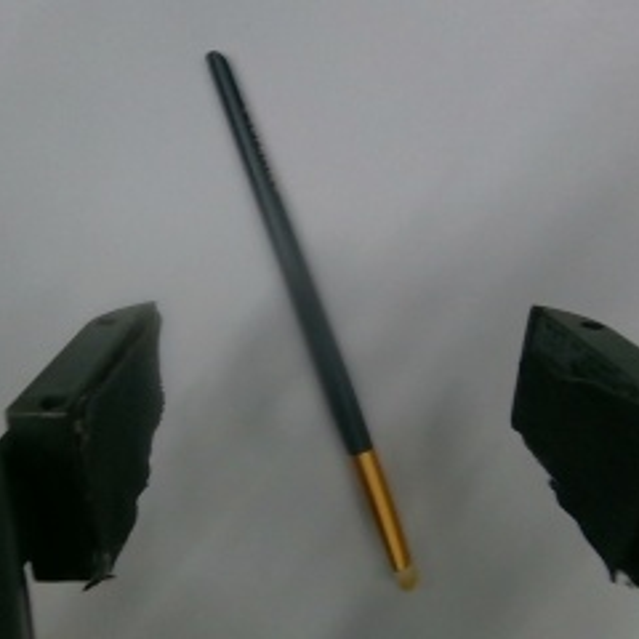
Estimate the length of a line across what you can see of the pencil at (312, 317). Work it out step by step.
Real span ≈ 15.1 cm
Endpoints: (216, 51), (409, 587)
Apparent span = √((409 − 216)² + (587 − 51)²) = 570 px
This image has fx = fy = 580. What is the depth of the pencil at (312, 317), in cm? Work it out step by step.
Distance = focal length × real span ÷ apparent span = 580 × 15.1 ÷ 570 = 15.4 cm
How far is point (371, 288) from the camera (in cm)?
15.5
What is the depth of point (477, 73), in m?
0.149
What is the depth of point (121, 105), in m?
0.147
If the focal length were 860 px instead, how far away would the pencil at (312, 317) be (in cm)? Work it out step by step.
Distance = focal length × real span ÷ apparent span = 860 × 15.1 ÷ 570 = 22.8 cm
